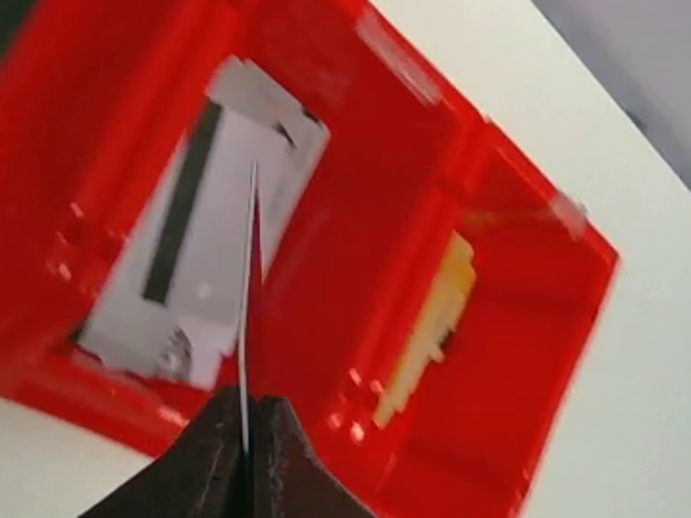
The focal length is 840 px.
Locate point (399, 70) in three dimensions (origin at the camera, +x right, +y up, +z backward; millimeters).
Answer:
(19, 68, -311)

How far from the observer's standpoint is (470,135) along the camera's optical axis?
0.337 meters

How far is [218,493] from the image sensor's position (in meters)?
0.092

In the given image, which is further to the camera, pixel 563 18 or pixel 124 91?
pixel 563 18

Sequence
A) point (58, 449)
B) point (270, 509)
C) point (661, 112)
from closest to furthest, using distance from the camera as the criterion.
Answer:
point (270, 509), point (58, 449), point (661, 112)

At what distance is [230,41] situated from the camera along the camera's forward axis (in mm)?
266

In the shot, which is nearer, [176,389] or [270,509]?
[270,509]

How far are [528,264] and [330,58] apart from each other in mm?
156

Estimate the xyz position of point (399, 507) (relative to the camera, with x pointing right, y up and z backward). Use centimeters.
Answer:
(2.6, -12.4, -41.1)

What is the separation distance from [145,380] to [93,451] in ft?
0.118

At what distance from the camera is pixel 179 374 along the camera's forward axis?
1.122 feet

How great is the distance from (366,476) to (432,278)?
0.135 meters

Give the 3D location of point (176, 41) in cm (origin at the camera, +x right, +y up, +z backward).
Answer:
(-5.2, 6.6, -25.6)

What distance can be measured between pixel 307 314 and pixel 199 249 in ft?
0.171

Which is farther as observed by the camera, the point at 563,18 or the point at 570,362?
the point at 563,18

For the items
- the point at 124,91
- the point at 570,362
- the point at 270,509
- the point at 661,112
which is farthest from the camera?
the point at 661,112

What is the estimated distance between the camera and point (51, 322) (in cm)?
24.7

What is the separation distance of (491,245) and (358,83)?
129mm

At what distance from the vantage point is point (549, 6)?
1.573 ft

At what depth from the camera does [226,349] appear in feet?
1.168

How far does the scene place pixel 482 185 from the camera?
372 mm

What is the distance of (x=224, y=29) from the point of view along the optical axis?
10.35 inches

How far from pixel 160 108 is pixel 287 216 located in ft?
0.404
